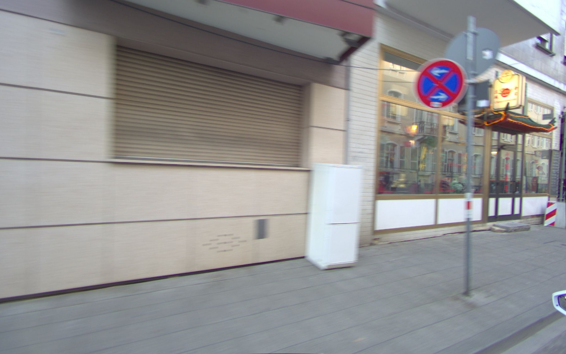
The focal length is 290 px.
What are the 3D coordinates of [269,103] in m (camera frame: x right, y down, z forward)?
(-0.24, -1.14, 4.57)

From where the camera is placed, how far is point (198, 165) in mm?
3799

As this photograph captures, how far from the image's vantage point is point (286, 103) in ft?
15.6

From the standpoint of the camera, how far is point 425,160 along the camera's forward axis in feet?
22.5

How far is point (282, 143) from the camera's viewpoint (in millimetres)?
4739

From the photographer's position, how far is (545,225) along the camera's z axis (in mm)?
9146

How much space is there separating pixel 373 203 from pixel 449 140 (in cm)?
349

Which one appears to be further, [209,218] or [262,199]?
[262,199]

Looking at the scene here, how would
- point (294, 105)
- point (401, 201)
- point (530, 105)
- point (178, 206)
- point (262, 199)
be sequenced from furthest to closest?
point (530, 105) > point (401, 201) > point (294, 105) > point (262, 199) > point (178, 206)

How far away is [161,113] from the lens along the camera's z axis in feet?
12.4

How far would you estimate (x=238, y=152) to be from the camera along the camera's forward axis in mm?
4344

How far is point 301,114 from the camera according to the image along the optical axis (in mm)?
4842

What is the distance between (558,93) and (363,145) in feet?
31.9

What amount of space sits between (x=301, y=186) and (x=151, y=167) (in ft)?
7.24

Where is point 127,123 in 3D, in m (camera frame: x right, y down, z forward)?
(-1.95, -0.66, 3.59)

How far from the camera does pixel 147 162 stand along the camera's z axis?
347cm

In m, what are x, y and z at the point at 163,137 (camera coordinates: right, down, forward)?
(-1.60, -0.52, 3.81)

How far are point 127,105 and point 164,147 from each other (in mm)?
643

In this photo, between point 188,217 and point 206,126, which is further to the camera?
point 206,126

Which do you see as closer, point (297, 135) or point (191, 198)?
point (191, 198)

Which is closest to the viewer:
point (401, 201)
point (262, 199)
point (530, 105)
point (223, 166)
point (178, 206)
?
point (178, 206)

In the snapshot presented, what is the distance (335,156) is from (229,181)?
1.91 meters

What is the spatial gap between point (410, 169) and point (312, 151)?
2.97 metres
